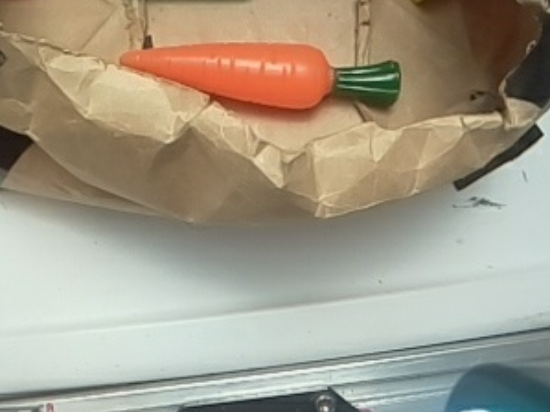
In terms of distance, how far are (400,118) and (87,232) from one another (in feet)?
0.518

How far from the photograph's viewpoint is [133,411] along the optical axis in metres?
0.273

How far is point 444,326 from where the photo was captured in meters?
0.291

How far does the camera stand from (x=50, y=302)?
0.885ft

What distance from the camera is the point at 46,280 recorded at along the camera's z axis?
0.887ft

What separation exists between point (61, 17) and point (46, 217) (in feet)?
0.328

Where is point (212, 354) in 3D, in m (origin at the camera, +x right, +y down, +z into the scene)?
(-0.028, 0.068, 0.277)

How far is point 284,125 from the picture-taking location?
291mm

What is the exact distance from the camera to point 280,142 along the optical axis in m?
0.292

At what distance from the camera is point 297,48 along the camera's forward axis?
0.919 ft

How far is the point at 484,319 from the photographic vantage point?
29.4 centimetres

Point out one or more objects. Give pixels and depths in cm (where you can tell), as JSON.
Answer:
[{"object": "crumpled brown paper nest", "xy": [238, 153]}, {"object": "carrot", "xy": [249, 74], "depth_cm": 27.6}, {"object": "white table", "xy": [238, 280], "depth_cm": 28.1}]

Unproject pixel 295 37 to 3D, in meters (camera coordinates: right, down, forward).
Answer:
(0.010, -0.083, 0.301)

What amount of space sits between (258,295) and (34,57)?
15.0cm

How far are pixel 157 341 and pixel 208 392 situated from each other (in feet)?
0.110
